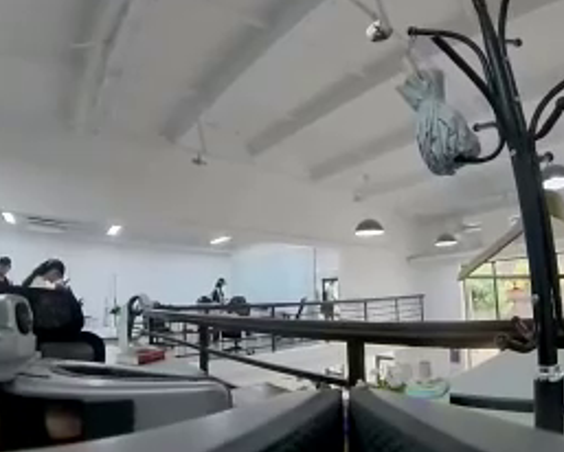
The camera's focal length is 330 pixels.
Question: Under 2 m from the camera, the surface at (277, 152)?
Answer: No.

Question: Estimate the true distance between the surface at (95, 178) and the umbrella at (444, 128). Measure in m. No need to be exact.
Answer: 5.07 m.

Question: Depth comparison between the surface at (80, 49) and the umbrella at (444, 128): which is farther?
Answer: The surface at (80, 49).

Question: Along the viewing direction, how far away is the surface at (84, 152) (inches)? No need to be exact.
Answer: 176 in.

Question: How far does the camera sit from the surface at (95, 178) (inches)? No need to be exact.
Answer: 181 in.

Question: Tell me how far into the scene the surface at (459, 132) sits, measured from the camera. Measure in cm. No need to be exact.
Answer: 52 cm.

